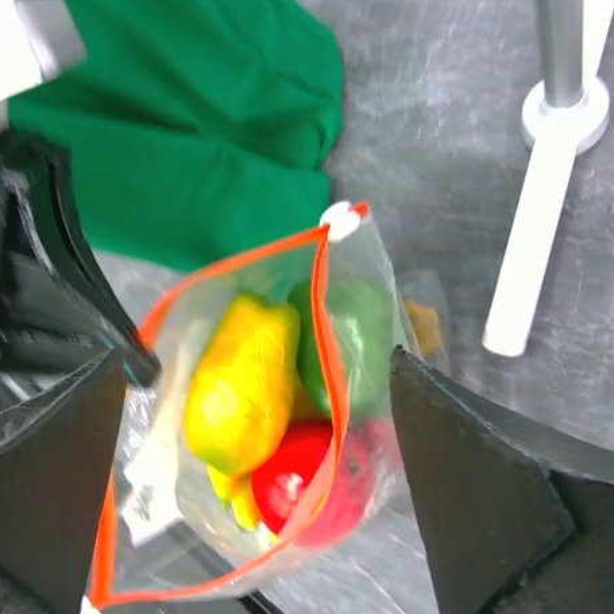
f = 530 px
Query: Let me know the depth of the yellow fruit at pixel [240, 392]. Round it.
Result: 29 centimetres.
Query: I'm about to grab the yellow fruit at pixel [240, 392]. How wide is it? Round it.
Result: 6 centimetres.
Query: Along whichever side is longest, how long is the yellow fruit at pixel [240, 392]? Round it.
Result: 10 centimetres.
